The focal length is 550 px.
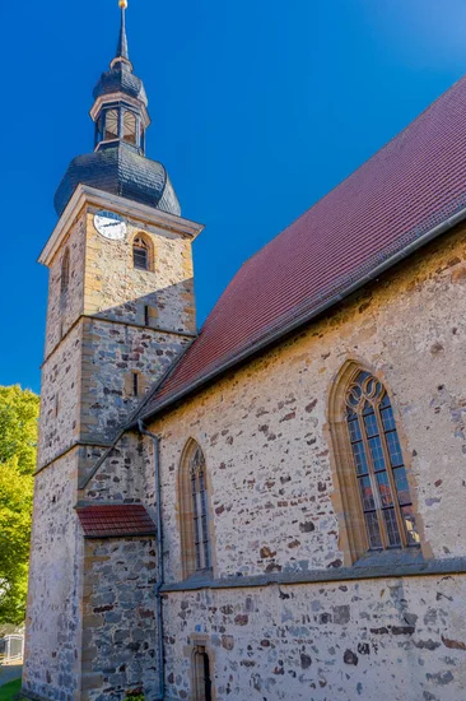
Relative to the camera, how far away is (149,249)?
1482 cm

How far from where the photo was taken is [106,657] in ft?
30.6

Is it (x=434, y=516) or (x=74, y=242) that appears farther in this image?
(x=74, y=242)

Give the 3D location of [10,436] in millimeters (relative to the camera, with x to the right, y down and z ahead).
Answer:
(-7801, 3021, 19308)

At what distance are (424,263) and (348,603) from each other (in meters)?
4.11

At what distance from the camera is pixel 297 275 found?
10132mm

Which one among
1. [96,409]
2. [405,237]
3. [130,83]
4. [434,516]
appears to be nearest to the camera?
[434,516]

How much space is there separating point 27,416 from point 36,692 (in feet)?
34.9

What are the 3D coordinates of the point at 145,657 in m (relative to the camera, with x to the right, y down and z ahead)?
(-1.56, 5.46, 9.71)

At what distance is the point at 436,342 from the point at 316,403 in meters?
1.96

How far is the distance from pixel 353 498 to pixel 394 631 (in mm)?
1556

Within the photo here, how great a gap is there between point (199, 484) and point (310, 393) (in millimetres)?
3438

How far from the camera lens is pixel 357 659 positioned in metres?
6.18

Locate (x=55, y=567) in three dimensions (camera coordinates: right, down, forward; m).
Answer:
(-3.56, 4.35, 10.96)

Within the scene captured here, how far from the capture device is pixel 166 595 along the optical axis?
33.1 ft

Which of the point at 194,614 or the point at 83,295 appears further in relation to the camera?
the point at 83,295

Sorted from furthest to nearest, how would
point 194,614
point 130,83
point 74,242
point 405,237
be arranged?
point 130,83, point 74,242, point 194,614, point 405,237

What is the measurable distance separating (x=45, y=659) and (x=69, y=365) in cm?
603

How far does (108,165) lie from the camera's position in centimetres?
1487

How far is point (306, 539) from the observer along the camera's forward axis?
722 centimetres

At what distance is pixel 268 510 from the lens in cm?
793

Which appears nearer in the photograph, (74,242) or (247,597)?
(247,597)

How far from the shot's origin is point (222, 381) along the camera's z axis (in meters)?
9.52
